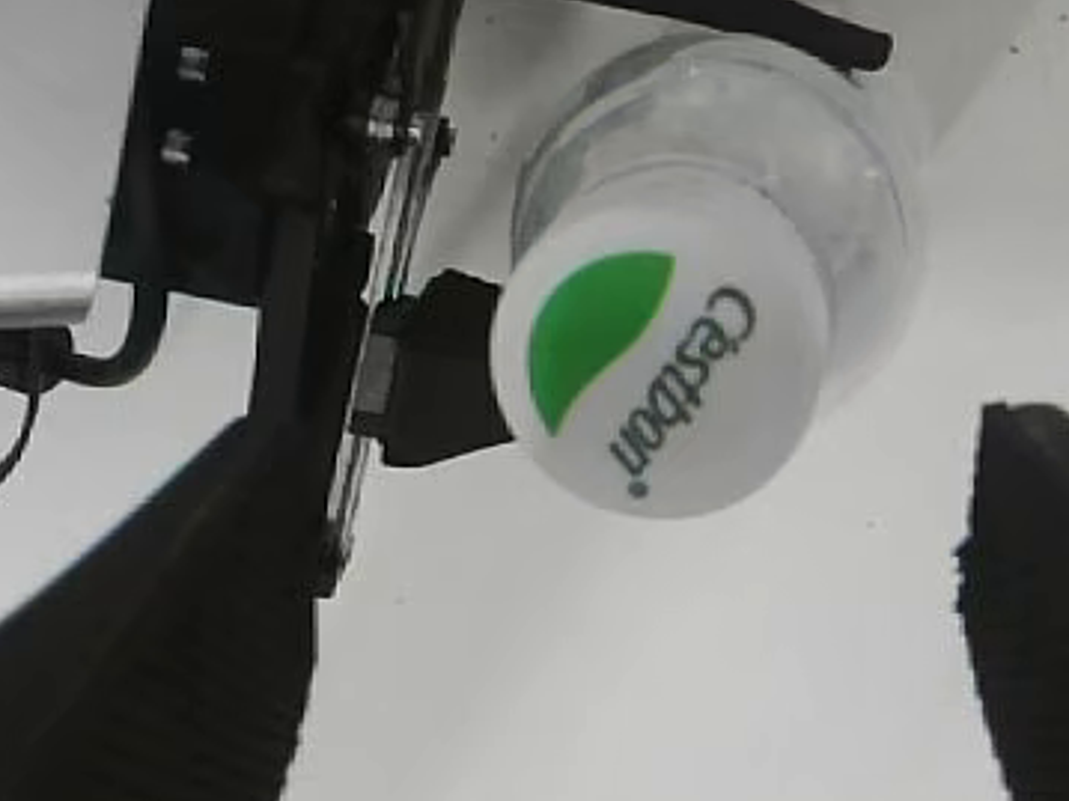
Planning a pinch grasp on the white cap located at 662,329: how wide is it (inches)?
1.3 inches or so.
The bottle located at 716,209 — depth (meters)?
0.141 meters.
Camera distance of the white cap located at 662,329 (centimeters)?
Looks like 13.7 centimeters.
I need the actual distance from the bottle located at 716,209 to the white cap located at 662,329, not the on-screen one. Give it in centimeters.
Approximately 1.3 centimeters.
